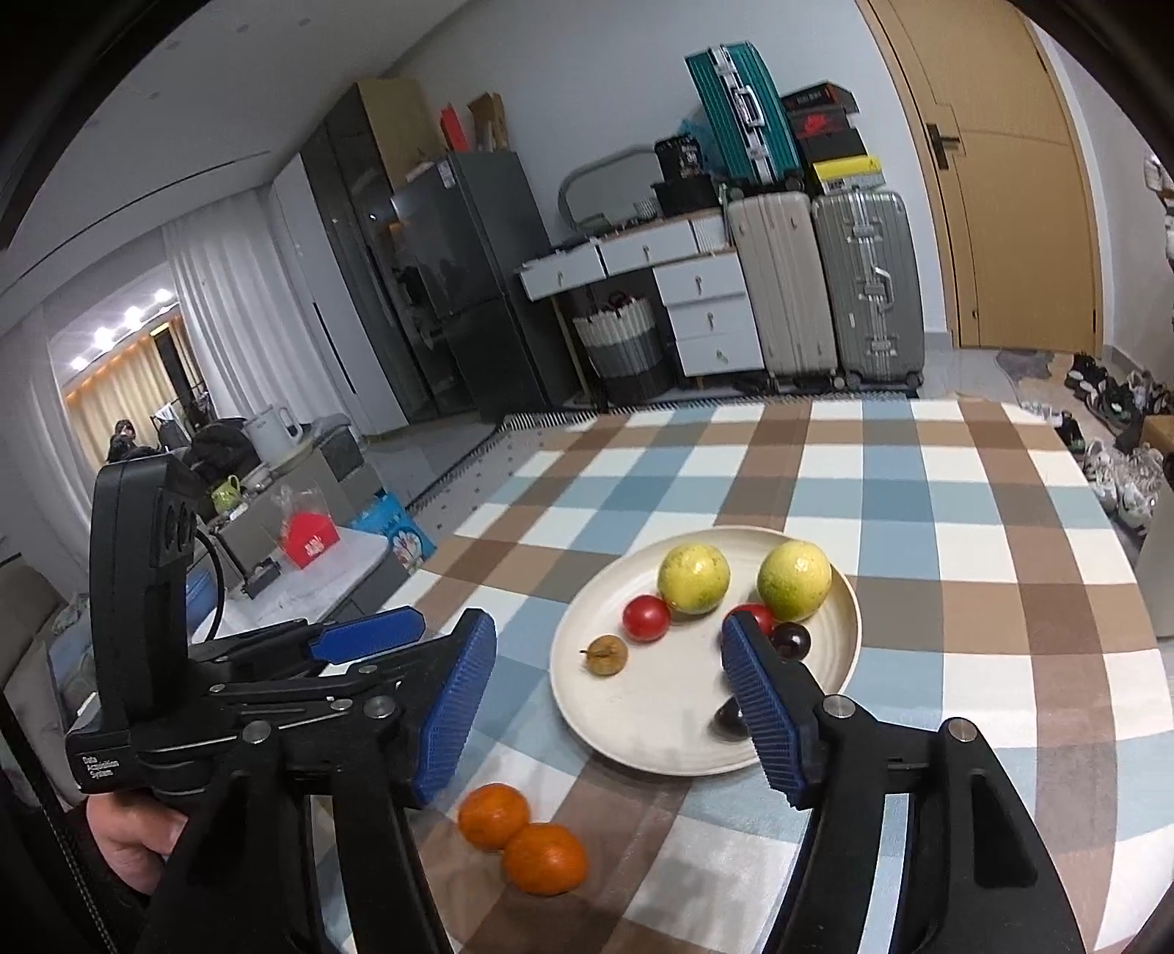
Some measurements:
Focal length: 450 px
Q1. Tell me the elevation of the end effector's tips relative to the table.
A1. Roughly 5.7 in

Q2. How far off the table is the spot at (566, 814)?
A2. Roughly 0.0 in

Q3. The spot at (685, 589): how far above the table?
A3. Roughly 1.5 in

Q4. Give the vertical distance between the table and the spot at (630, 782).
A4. Roughly 0.0 in

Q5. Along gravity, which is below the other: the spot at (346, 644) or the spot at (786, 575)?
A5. The spot at (786, 575)

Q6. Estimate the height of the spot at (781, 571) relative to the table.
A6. Roughly 1.9 in

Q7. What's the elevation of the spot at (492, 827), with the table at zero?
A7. Roughly 1.3 in

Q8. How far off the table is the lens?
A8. Roughly 9.5 in

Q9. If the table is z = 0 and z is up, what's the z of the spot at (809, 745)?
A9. Roughly 6.3 in

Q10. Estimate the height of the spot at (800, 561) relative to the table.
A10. Roughly 2.0 in

